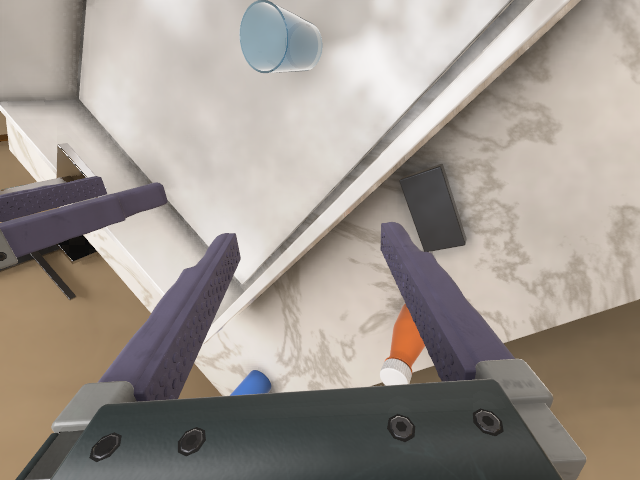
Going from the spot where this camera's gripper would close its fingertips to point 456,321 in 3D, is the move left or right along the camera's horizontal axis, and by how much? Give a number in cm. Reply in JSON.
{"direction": "right", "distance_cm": 4.7}

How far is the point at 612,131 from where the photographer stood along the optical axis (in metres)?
0.265

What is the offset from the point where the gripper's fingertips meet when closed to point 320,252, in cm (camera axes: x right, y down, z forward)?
(0.7, 2.0, 31.8)

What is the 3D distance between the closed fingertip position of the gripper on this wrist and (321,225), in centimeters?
13.4

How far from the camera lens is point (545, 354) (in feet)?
1.606

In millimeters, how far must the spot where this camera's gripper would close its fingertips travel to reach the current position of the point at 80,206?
147

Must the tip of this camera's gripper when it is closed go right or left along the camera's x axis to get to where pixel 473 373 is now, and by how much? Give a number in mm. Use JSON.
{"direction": "right", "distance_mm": 45}

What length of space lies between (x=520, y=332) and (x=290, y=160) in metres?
0.384

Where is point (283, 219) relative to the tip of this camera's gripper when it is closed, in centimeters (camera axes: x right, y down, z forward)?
(-5.3, -3.4, 31.1)

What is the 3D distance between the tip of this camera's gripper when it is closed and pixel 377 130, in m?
0.237

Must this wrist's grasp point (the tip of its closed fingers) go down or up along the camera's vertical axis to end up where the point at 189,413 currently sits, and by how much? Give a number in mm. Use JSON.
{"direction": "down", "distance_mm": 33}

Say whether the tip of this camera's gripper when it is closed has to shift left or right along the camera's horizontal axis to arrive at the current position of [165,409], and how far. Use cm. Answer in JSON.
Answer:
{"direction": "left", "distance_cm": 2.4}

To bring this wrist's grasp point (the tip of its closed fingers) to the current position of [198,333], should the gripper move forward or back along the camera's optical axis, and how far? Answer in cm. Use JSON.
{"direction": "back", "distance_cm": 6.1}

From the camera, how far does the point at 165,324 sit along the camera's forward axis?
0.315 feet

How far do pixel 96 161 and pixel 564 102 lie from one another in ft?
2.452

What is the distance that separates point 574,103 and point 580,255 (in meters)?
0.155

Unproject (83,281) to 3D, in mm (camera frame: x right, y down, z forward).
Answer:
(-1251, 220, 1561)

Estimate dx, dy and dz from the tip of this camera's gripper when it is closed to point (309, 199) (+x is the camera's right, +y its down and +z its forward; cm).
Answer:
(-1.0, -6.1, 27.1)

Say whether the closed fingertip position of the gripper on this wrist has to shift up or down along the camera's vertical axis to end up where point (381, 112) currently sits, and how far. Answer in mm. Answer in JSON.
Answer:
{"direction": "up", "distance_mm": 148}

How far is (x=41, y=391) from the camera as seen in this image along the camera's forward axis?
125.8 centimetres
